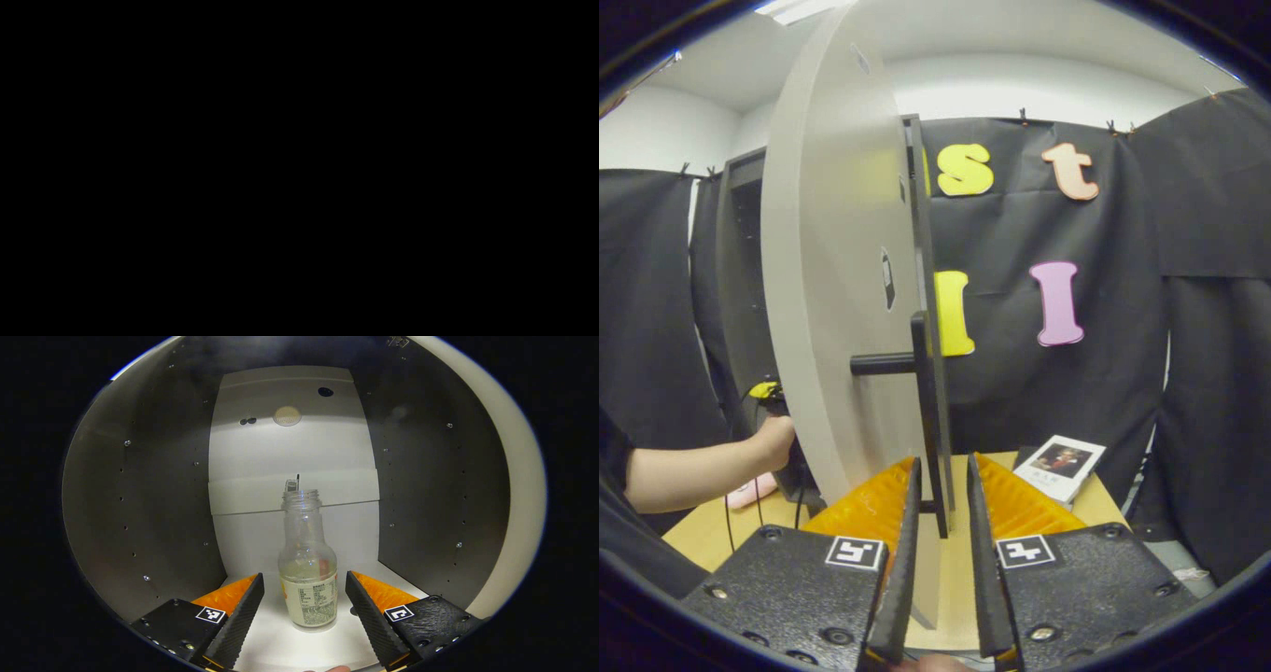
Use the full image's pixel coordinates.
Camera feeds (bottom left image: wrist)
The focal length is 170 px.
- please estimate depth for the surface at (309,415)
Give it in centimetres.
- 30.7 cm
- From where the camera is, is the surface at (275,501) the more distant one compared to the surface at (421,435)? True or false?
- true
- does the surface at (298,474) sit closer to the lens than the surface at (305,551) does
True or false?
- false
